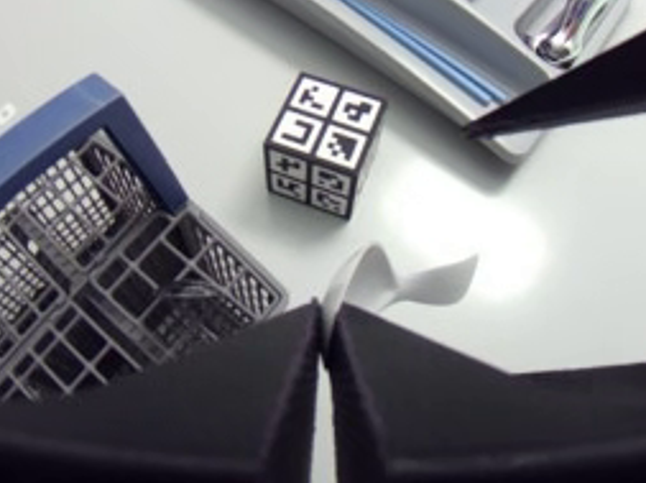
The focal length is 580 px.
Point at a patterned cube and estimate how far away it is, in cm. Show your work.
Position in the image: (328, 126)
Edges: (301, 201), (340, 84)
Size in pixels = √((340 − 301)² + (201 − 84)²) = 123 px
Physical size ≈ 7.9 cm
Depth = focal length × physical size / size in pixels = 580 × 7.9 / 123 = 37.3 cm
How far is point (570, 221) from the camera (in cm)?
39.0
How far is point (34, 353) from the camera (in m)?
0.213
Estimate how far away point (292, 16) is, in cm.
47.5
